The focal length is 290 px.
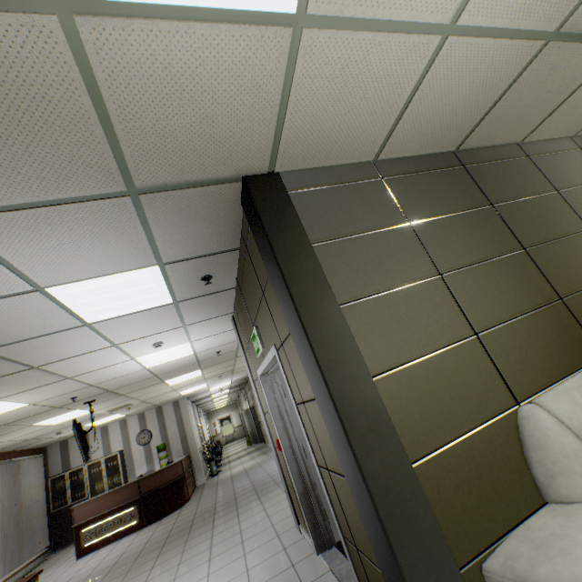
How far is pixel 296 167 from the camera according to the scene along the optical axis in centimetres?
234

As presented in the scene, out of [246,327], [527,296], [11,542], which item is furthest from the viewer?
[11,542]

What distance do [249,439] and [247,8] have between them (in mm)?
19858

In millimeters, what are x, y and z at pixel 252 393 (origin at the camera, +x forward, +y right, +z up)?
(15422, -2048, -5422)

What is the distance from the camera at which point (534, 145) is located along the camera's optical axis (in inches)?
133

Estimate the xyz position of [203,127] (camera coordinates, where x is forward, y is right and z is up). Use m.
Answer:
(1.75, -0.53, 0.98)

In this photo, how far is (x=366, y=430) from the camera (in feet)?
5.38

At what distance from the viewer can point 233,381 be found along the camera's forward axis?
13.4 meters

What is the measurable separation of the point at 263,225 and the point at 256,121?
0.65m

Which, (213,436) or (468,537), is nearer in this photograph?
(468,537)

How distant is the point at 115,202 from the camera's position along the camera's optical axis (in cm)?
201

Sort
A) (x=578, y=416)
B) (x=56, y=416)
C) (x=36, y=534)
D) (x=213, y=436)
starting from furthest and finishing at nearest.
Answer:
(x=213, y=436), (x=36, y=534), (x=56, y=416), (x=578, y=416)

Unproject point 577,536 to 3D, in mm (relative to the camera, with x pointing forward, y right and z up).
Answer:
(1350, 1331, -1137)

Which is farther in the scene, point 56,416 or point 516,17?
point 56,416

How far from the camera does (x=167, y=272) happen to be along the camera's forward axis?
3053 mm

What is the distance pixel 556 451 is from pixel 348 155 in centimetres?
243

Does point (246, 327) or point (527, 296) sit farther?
point (246, 327)

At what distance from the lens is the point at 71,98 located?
4.53 feet

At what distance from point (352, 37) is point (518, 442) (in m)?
2.59

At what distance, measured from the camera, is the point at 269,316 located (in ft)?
8.75

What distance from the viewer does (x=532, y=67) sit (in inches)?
90.4

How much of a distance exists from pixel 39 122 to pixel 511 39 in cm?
293

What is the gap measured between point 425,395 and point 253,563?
11.9ft
